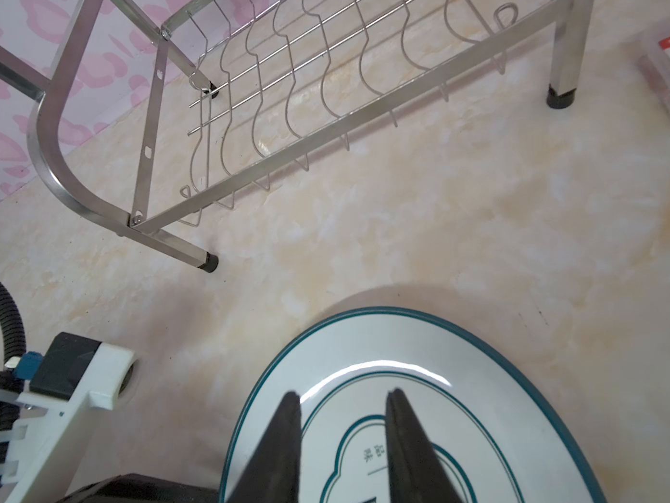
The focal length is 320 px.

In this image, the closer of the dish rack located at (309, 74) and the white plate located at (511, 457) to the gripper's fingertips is the white plate.
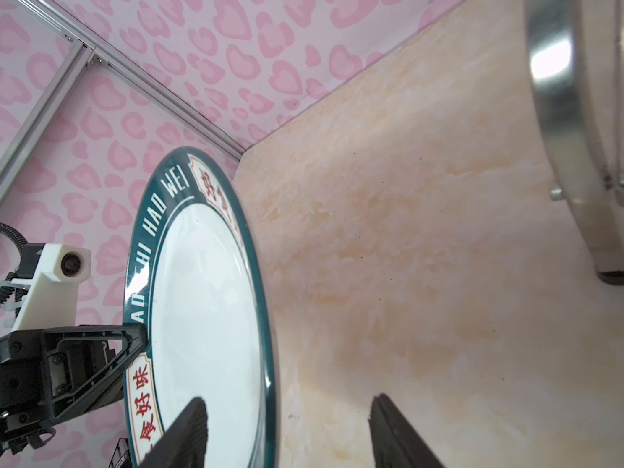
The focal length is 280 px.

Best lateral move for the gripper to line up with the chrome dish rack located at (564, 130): right.
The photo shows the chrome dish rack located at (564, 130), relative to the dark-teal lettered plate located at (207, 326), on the right.
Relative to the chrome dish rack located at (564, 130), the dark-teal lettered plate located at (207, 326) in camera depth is farther.
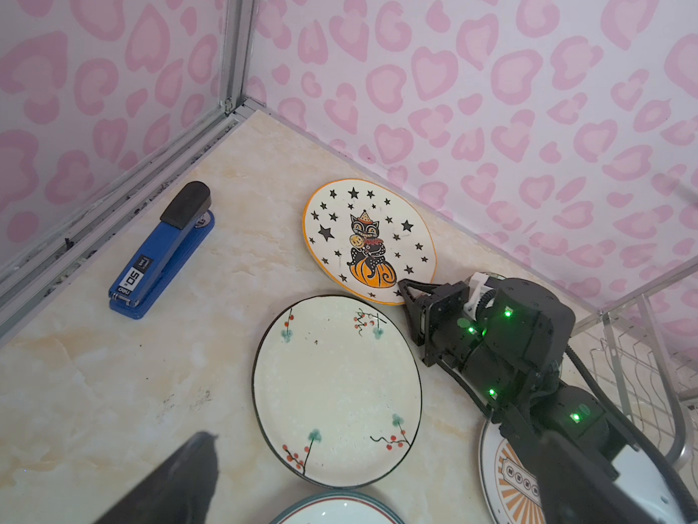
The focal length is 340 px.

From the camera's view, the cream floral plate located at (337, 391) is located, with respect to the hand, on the left.
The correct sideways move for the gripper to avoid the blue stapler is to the right.
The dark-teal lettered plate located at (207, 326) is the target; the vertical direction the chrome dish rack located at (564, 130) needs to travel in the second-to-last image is down.
